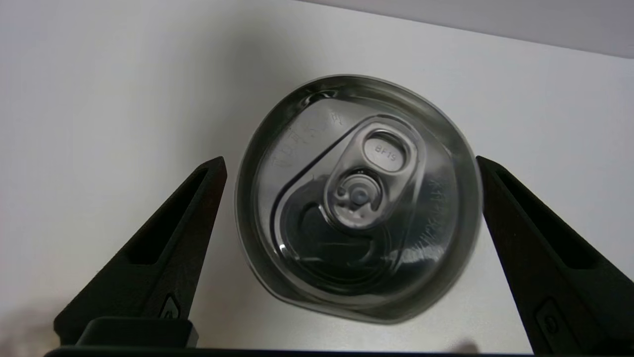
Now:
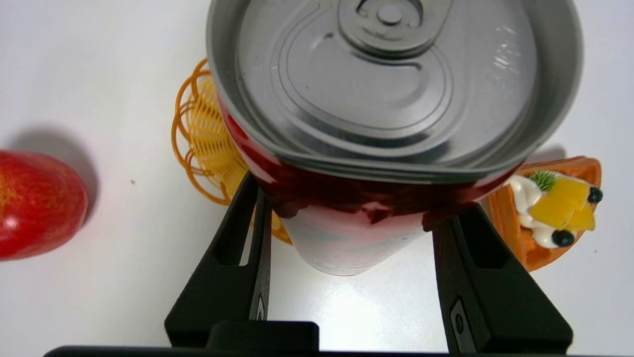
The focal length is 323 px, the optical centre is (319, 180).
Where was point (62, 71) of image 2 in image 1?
out of view
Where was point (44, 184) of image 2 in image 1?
out of view
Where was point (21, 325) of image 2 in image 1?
out of view
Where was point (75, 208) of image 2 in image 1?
out of view
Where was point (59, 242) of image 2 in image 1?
out of view
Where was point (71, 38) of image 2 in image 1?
out of view
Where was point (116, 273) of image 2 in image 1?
out of view
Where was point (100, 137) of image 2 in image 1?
out of view
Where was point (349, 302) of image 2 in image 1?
out of view
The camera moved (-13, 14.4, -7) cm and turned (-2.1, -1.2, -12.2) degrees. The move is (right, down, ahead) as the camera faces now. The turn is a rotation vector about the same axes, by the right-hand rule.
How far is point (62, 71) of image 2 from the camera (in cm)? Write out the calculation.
Same point in image 1: out of view, so can't triangulate
Depth ≈ 27.5 cm
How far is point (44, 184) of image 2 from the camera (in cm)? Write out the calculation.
Same point in image 1: out of view, so can't triangulate
Depth ≈ 21.1 cm
